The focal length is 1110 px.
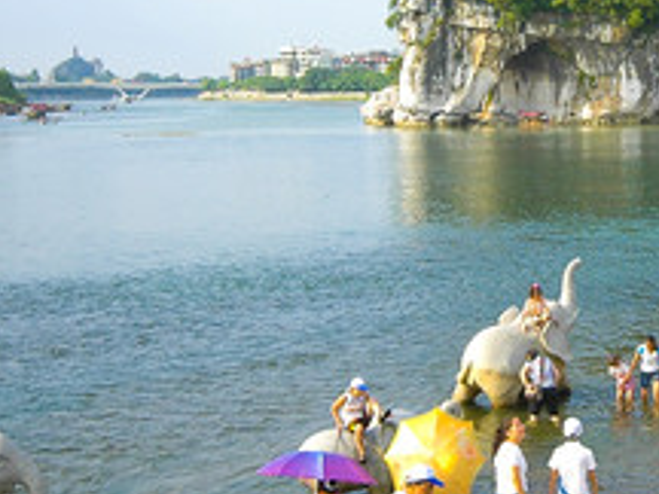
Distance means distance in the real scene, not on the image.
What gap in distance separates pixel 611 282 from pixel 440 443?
61.8ft

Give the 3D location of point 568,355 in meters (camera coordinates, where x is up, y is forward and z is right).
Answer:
(-2.14, 21.44, 4.67)

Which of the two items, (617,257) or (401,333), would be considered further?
(617,257)

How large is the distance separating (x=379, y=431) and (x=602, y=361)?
615 cm

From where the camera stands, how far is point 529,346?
1856cm

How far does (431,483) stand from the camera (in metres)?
9.51

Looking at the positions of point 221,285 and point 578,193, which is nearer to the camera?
point 221,285

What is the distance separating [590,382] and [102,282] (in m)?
17.9

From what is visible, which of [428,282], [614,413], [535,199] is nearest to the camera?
[614,413]

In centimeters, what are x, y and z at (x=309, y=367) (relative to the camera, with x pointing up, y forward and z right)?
(-231, 2221, -29)

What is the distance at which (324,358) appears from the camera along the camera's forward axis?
22833 mm

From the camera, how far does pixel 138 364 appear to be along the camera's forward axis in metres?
23.4

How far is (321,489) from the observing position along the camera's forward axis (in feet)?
33.0

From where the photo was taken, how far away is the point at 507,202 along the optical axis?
46.8 m

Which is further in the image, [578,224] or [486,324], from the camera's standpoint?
[578,224]

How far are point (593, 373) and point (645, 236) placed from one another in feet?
53.3

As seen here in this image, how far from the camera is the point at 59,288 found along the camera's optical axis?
33035mm

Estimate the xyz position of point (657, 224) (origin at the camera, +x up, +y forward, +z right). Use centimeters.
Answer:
(71, 3781, 1150)

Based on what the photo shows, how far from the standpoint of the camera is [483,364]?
18.4 meters

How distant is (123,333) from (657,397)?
43.4 ft

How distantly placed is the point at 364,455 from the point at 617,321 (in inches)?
504

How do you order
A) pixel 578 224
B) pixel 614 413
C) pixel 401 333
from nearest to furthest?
pixel 614 413
pixel 401 333
pixel 578 224

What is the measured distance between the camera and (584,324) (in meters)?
24.0
